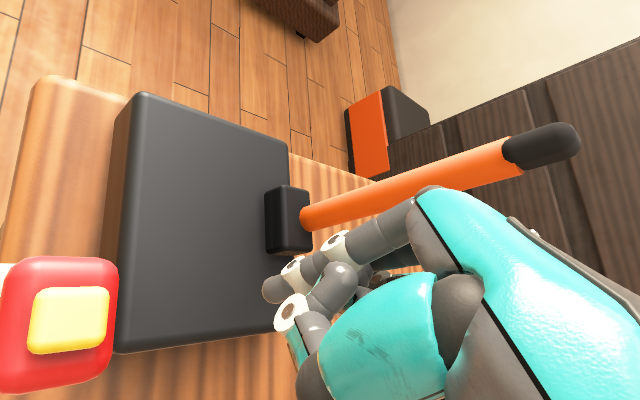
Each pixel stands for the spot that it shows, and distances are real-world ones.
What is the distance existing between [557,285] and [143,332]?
0.636ft

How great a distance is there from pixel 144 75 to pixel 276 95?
1.843 feet

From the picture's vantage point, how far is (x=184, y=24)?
1229 mm

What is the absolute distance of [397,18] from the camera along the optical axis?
263.0cm

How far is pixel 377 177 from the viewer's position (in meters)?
1.575

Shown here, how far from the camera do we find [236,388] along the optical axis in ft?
0.858

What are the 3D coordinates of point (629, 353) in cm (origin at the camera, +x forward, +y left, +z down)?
(3.9, -3.5, 1.8)

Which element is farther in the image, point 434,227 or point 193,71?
point 193,71

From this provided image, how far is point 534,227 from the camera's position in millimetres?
1104

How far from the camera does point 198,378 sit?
0.798 feet

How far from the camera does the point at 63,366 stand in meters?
0.110

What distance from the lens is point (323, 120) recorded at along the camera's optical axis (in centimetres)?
169.8

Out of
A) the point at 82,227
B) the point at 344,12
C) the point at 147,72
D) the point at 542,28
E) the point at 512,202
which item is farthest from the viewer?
the point at 344,12

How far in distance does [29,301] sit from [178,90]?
1174mm

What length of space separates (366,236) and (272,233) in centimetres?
16.1

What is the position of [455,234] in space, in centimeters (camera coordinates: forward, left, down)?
(6.6, -2.7, 0.7)

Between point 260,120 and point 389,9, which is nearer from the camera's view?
point 260,120

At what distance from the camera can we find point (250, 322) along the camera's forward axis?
22.9cm

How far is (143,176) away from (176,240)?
43 millimetres

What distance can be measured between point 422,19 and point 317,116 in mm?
1423

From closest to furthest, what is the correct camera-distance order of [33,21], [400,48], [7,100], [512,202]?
[7,100]
[33,21]
[512,202]
[400,48]

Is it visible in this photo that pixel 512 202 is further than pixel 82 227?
Yes

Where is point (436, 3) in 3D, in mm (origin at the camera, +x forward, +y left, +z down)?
(2404, -828, -1397)
